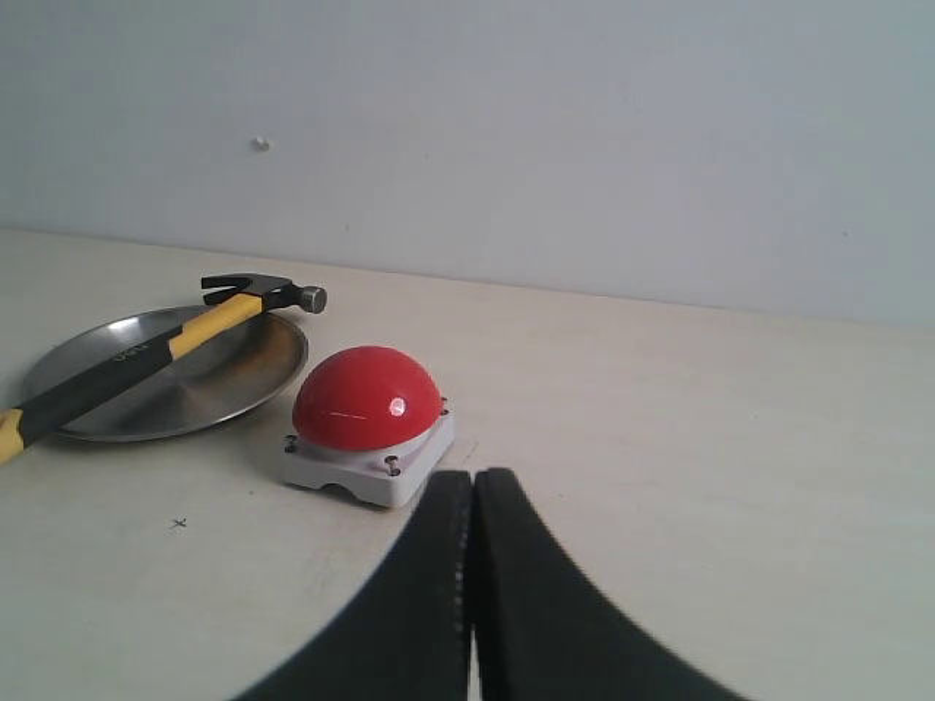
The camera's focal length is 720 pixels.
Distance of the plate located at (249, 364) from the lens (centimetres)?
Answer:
Its depth is about 59.0 centimetres.
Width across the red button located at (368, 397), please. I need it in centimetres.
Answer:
That'd be about 8.8 centimetres.
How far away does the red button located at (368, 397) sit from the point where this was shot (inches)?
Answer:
I'd estimate 16.5 inches.
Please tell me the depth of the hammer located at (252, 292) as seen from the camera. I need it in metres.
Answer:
About 0.607 metres.
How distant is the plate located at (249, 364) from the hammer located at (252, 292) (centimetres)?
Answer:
Estimated: 6.2 centimetres.
